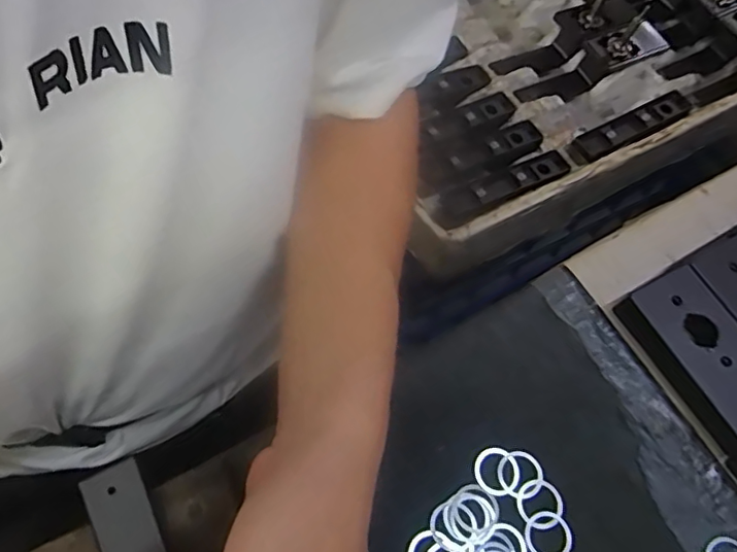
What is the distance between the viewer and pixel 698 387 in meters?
0.34

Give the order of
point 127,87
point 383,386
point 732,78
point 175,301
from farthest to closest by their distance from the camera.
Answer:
1. point 732,78
2. point 175,301
3. point 383,386
4. point 127,87

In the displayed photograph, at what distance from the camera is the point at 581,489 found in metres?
0.33

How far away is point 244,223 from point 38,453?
0.28 metres

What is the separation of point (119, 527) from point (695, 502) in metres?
0.31

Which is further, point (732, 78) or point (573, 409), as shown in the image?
point (732, 78)

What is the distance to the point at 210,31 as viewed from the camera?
219mm

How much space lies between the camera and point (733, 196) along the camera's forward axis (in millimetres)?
422

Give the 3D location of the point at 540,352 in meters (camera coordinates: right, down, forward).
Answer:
(0.106, 0.047, 0.364)

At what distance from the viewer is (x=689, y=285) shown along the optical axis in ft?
1.18

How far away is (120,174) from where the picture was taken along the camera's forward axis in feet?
0.79

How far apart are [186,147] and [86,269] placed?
0.07 meters

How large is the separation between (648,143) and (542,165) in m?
0.12

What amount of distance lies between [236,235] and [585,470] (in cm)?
23.7

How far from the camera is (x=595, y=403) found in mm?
352

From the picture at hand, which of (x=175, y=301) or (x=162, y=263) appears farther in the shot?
(x=175, y=301)

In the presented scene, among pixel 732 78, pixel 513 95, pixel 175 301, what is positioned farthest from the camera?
pixel 732 78

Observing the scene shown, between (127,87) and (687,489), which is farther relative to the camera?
(687,489)

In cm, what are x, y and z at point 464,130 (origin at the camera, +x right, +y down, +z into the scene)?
(10.1, -15.4, 62.2)

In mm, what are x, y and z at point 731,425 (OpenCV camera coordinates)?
(200, 83, 326)

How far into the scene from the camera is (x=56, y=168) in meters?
0.22

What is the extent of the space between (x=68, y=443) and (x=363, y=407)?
29.2cm

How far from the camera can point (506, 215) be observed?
56.5 centimetres
